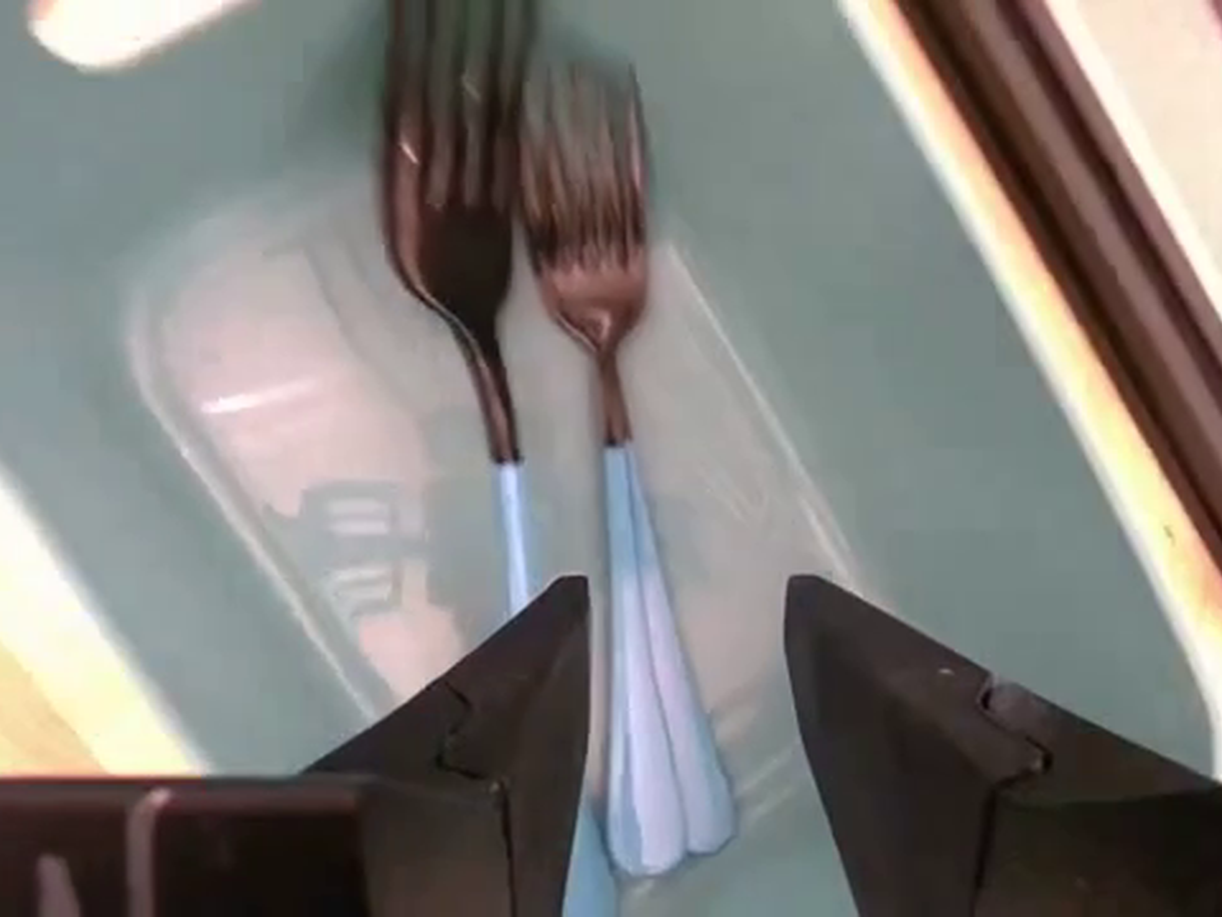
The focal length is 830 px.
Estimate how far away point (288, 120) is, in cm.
17.9
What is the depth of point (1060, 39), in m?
0.187
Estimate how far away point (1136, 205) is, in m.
0.190
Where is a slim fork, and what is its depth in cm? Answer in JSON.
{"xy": [670, 806], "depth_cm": 18.0}
